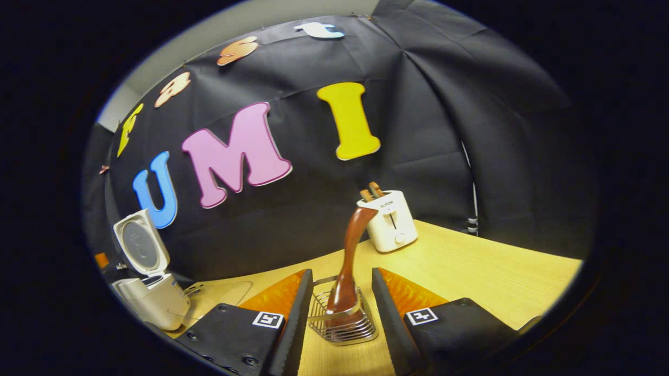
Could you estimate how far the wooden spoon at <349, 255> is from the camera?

19.6 centimeters.

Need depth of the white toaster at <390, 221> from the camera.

42.1 centimeters.

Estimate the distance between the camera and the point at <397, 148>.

58.6 centimeters.

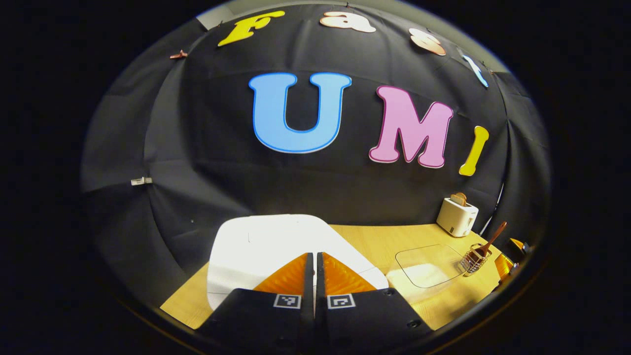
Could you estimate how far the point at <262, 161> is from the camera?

51.7 centimeters.

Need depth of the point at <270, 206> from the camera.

60.8 centimeters.

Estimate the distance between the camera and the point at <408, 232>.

59.4 centimeters.

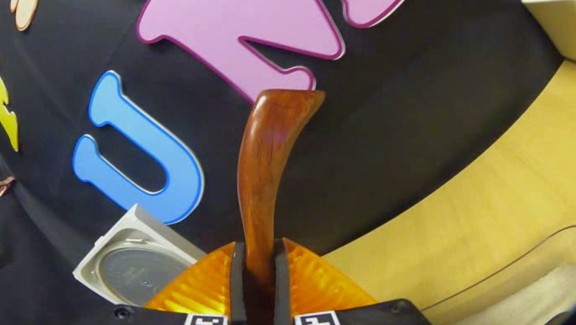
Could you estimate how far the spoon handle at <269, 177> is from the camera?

11.3 centimeters.

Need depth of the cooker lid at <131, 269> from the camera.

28.9 centimeters.

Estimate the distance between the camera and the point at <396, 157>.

44.1 centimeters.

